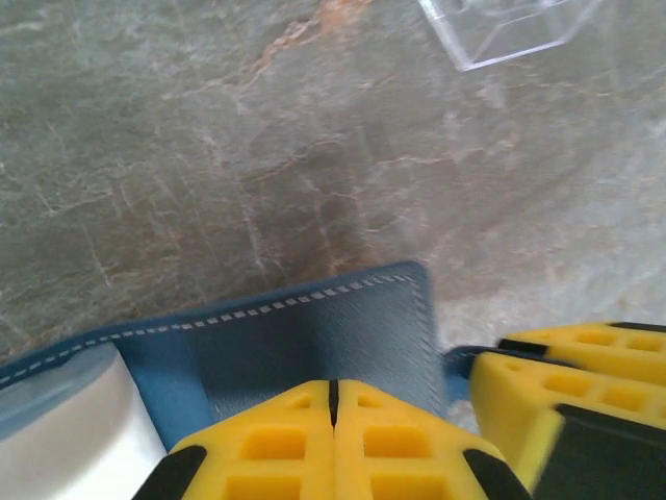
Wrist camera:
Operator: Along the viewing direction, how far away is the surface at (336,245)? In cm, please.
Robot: Depth: 12.7 cm.
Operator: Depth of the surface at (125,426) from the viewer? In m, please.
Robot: 0.092 m.
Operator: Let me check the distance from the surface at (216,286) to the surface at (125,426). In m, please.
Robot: They're about 0.039 m apart.
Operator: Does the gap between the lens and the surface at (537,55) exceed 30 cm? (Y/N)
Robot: N
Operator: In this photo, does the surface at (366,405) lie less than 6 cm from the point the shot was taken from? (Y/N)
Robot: N
